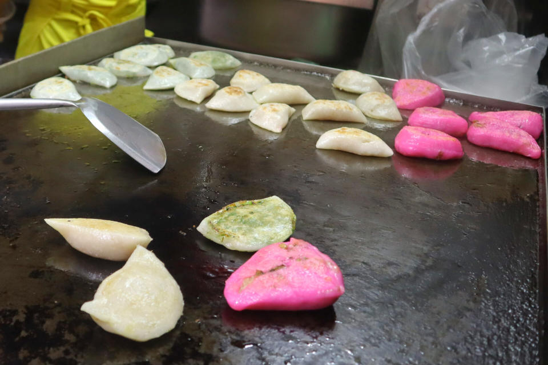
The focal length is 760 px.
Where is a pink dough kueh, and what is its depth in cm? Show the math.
Pixel: (285, 279)
Edges: (224, 286), (342, 274)
Span in the image = sqrt((342 - 224)**2 + (286 - 274)**2) = 119 px
True span ~ 9.4 cm
Depth = focal length * true span / span in the image = 760 * 9.4 / 119 = 60.0 cm
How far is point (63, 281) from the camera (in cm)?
61.3
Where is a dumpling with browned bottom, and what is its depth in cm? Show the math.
Pixel: (138, 299)
Edges: (93, 320), (174, 280)
Span in the image = sqrt((174 - 93)**2 + (320 - 280)**2) = 90 px
True span ~ 6.9 cm
Depth = focal length * true span / span in the image = 760 * 6.9 / 90 = 58.3 cm
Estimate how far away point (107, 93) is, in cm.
96.6
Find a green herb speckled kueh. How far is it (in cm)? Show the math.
Pixel: (249, 224)
Edges: (198, 231), (295, 217)
Span in the image = sqrt((295 - 198)**2 + (231 - 217)**2) = 98 px
True span ~ 8.9 cm
Depth = focal length * true span / span in the image = 760 * 8.9 / 98 = 69.0 cm
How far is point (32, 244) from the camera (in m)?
0.648
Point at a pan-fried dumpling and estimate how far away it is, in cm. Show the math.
Pixel: (101, 236)
Edges: (46, 222), (146, 245)
Span in the image = sqrt((146 - 46)**2 + (245 - 222)**2) = 103 px
True span ~ 8.7 cm
Depth = focal length * true span / span in the image = 760 * 8.7 / 103 = 64.2 cm
